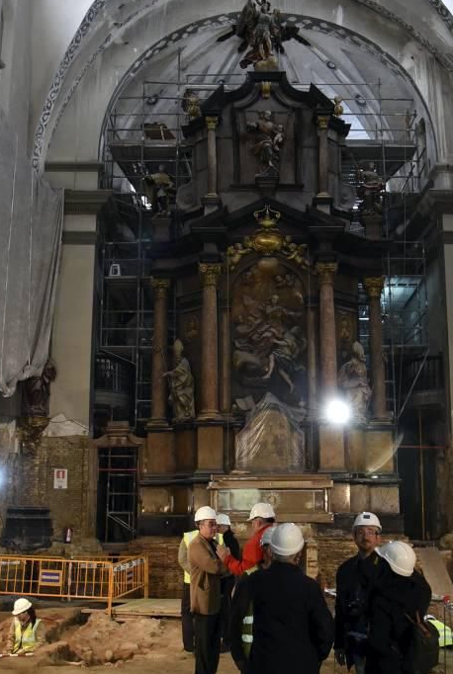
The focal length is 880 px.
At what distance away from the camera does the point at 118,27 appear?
16.9 metres

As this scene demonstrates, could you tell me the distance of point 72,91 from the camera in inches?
654

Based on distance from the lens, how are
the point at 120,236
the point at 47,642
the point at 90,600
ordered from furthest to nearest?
1. the point at 120,236
2. the point at 90,600
3. the point at 47,642

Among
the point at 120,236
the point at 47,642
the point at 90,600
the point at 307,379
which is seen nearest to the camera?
the point at 47,642

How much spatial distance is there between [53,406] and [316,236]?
5.59 metres

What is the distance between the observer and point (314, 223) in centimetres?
1598

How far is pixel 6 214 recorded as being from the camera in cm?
1337

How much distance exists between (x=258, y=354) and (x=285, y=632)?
36.5 ft

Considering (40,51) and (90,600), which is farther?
(40,51)

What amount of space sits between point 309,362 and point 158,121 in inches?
327

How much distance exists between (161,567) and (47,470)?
3.19 metres

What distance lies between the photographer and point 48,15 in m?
15.7

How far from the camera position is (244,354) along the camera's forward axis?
15.8 meters

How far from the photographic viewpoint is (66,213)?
16.6m

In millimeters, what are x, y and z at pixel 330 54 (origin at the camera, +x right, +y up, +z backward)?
(2431, 6581, -20300)

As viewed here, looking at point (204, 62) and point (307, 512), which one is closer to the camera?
point (307, 512)

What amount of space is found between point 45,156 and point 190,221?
299cm

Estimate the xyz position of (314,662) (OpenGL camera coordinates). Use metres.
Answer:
(0.47, -1.74, -4.82)

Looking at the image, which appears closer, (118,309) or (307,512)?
(307,512)

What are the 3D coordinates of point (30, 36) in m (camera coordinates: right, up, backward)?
(-3.50, 5.36, -15.57)

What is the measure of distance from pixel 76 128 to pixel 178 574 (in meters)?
8.77

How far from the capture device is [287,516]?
43.5ft

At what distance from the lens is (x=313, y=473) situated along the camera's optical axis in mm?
14502
